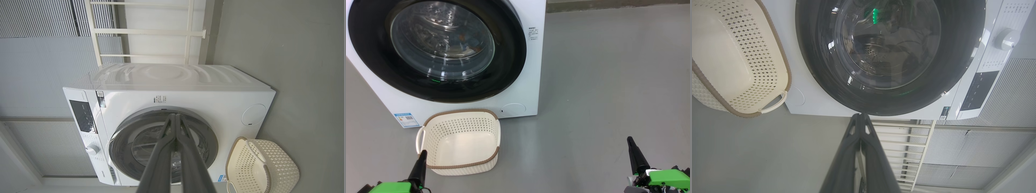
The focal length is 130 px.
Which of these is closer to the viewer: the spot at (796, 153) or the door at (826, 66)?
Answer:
The door at (826, 66).
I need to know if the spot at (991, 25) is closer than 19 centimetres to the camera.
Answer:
No.
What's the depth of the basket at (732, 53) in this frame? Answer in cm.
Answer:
Roughly 37.5 centimetres.
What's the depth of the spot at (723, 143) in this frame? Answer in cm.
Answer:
Roughly 33.9 centimetres.
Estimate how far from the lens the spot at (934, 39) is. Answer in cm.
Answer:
Roughly 35.5 centimetres.
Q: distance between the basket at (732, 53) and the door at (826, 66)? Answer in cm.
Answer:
Roughly 28.8 centimetres.
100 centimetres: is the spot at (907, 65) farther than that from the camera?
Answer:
No.
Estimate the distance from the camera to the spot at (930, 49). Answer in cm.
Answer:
Roughly 36.7 centimetres.
